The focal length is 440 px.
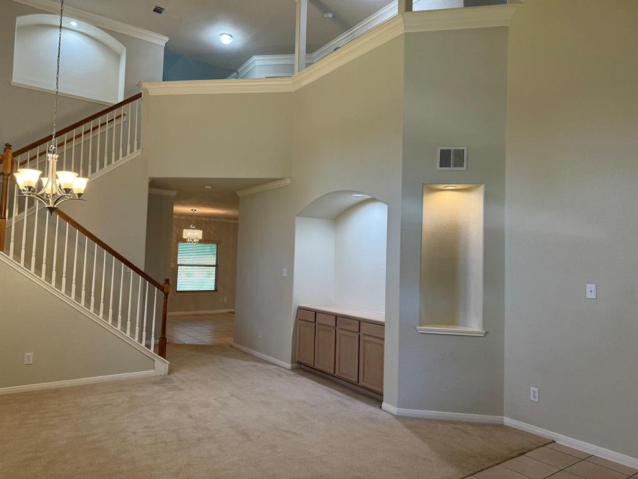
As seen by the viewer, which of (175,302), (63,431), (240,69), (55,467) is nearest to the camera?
(55,467)

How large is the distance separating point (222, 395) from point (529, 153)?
3.79m

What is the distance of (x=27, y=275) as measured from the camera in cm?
440

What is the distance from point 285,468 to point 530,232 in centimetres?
278

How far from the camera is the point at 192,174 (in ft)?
19.6

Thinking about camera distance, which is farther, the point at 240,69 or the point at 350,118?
the point at 240,69

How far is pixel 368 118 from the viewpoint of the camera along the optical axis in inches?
184

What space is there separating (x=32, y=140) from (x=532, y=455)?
7.15m

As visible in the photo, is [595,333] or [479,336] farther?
[479,336]

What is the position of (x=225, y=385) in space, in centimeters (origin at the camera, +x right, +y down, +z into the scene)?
(-105, 164, 489)

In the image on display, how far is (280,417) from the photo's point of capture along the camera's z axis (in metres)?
3.93

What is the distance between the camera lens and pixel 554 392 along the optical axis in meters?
3.59

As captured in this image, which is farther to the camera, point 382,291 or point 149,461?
point 382,291

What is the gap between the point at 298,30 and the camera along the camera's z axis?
229 inches

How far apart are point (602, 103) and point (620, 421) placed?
2.42 m

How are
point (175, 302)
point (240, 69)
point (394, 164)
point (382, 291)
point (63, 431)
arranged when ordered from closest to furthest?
point (63, 431)
point (394, 164)
point (382, 291)
point (240, 69)
point (175, 302)

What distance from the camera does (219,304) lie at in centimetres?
1191

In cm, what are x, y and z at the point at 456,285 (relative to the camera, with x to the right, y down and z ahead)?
(135, 45, 429)

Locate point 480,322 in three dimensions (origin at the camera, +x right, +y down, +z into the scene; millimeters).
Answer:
(1498, 771, 4031)

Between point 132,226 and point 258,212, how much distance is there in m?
1.77

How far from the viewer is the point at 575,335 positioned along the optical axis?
348 cm

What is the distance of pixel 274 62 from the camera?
8.58 metres

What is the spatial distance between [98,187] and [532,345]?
5296 mm
